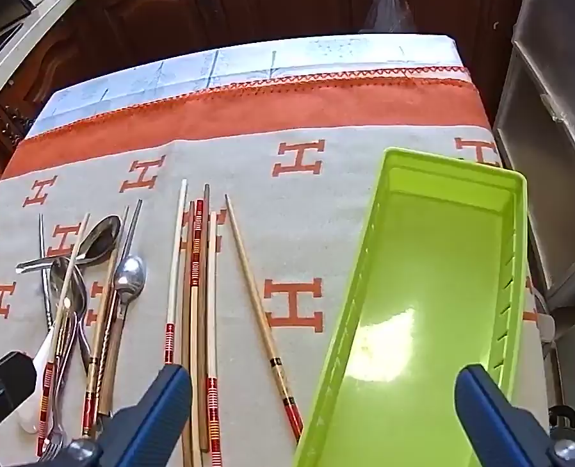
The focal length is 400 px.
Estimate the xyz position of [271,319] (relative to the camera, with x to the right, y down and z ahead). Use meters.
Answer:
(-0.012, 0.066, 0.294)

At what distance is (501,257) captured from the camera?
278 mm

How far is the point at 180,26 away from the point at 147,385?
892mm

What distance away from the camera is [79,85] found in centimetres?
58.2

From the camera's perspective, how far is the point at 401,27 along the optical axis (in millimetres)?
819

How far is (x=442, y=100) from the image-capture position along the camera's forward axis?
0.39 metres

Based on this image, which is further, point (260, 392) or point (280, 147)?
point (280, 147)

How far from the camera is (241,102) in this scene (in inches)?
17.26

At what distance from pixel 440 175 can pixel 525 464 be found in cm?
26.6

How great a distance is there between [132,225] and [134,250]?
0.03m

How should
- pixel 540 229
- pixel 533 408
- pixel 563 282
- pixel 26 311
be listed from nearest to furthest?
pixel 533 408 → pixel 26 311 → pixel 563 282 → pixel 540 229

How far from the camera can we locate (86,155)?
45.5 cm

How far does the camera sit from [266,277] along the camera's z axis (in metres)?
0.31

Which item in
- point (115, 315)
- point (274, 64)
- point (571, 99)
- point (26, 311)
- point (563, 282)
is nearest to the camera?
point (115, 315)

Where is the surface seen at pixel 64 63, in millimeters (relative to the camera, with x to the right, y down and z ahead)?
(-536, -410, 764)

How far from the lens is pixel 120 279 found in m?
0.33

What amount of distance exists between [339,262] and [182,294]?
134 millimetres

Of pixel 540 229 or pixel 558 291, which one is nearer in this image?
pixel 558 291

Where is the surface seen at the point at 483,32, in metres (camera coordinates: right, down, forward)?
(0.497, -0.542, 0.838)

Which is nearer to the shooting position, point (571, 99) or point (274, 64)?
point (274, 64)

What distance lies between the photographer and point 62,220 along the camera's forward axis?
1.320 feet

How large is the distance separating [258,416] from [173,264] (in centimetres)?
15.2

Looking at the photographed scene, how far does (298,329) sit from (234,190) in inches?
5.94
